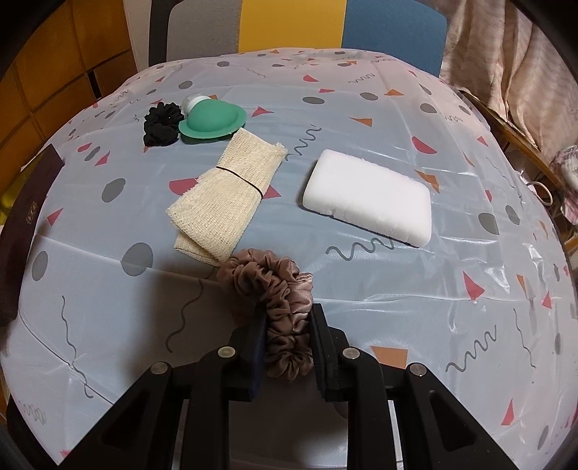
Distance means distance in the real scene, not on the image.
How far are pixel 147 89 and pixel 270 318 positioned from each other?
578 millimetres

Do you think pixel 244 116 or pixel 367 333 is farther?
pixel 244 116

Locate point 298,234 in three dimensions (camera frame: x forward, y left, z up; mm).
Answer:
(147, -7, 12)

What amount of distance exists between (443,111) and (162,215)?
16.86 inches

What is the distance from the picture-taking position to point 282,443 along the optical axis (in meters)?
0.083

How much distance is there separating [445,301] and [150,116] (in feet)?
1.048

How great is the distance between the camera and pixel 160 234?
14.3 cm

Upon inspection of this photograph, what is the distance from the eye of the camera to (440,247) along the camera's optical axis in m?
0.145

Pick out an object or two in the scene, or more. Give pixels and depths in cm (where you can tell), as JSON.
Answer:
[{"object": "pale patterned cloth", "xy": [397, 289], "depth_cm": 12.9}, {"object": "green silicone cap", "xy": [212, 120], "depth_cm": 18.5}, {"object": "brown scrunchie", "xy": [274, 285], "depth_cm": 11.1}, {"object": "cream mesh cloth", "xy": [223, 195]}, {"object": "white sponge", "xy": [368, 195], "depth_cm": 14.3}, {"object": "black scrunchie", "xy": [160, 123], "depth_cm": 17.8}]

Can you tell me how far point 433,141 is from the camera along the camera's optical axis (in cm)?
21.0

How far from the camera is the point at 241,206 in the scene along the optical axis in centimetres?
14.0

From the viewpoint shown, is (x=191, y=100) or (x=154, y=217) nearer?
(x=154, y=217)

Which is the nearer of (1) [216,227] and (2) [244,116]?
(1) [216,227]

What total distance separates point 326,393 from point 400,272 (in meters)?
0.102

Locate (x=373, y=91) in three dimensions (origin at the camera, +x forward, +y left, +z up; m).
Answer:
(0.278, -0.143, 0.268)

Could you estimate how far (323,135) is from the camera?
0.675 ft

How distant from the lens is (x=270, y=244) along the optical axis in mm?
143

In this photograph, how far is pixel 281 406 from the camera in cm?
9.5
